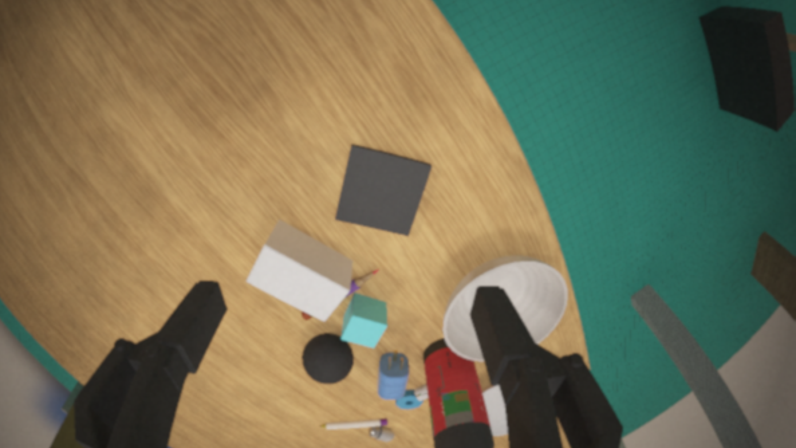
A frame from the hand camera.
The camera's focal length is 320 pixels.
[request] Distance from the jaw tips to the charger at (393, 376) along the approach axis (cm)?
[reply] 11.2 centimetres more.
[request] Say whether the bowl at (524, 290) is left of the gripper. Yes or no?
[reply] No
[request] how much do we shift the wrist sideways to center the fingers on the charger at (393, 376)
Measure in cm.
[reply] Close to 3.3 centimetres to the right.
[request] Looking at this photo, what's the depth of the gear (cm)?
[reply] I'd estimate 37.7 centimetres.
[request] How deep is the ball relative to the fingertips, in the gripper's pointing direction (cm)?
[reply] Roughly 10.3 centimetres.
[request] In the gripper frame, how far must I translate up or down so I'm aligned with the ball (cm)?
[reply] Moving 16.1 centimetres down aligns it.
